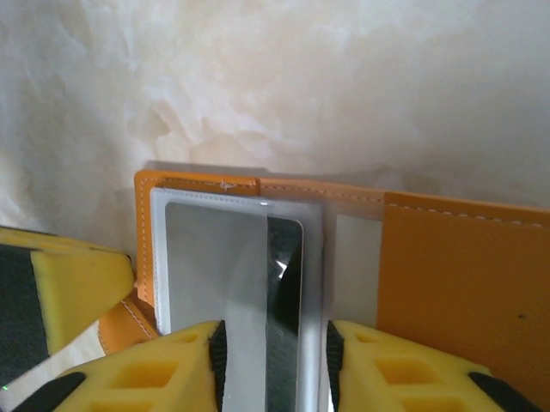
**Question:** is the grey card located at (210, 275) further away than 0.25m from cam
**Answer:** no

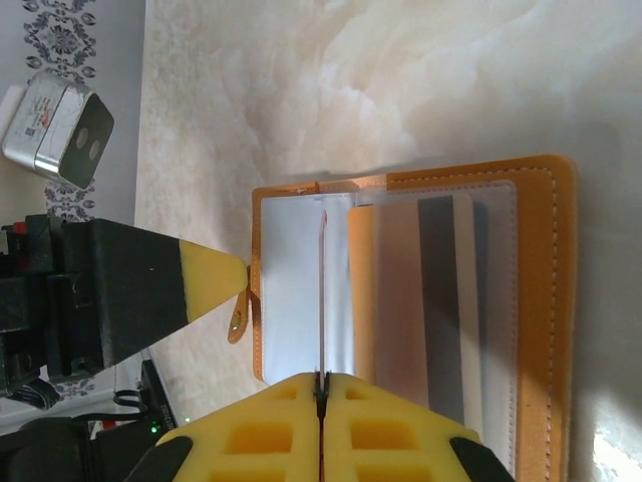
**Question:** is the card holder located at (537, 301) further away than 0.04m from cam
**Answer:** yes

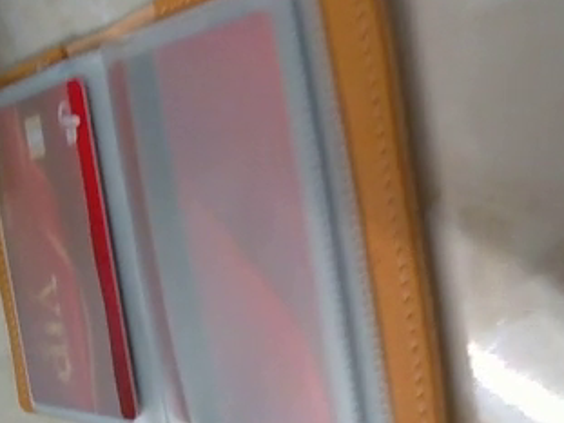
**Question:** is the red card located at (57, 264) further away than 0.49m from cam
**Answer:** no

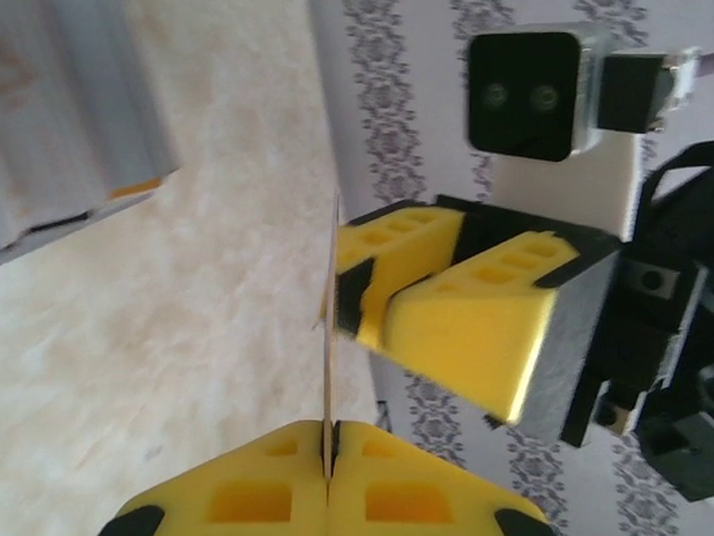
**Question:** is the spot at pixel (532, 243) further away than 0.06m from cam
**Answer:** yes

